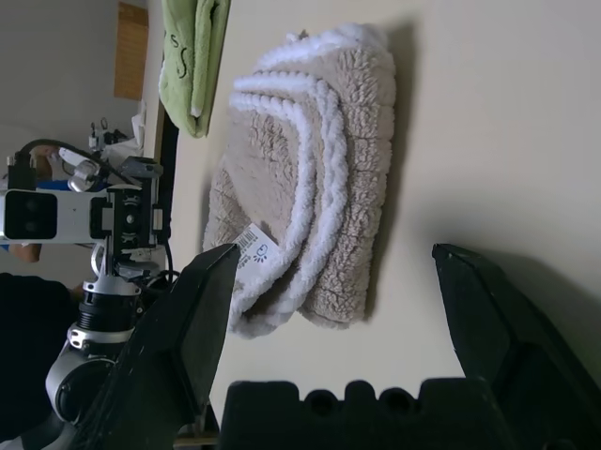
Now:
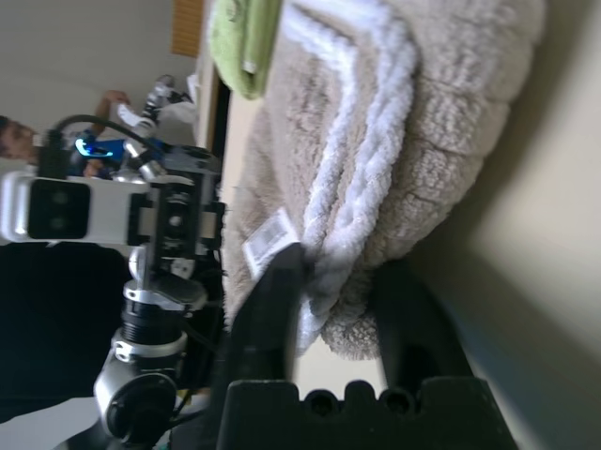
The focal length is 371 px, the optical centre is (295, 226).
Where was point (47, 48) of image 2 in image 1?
out of view
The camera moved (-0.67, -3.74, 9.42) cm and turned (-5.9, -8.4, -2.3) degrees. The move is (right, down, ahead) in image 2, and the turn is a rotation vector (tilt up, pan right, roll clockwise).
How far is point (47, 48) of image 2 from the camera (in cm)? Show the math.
In image 1: out of view, so can't triangulate
Depth ≈ 170.8 cm
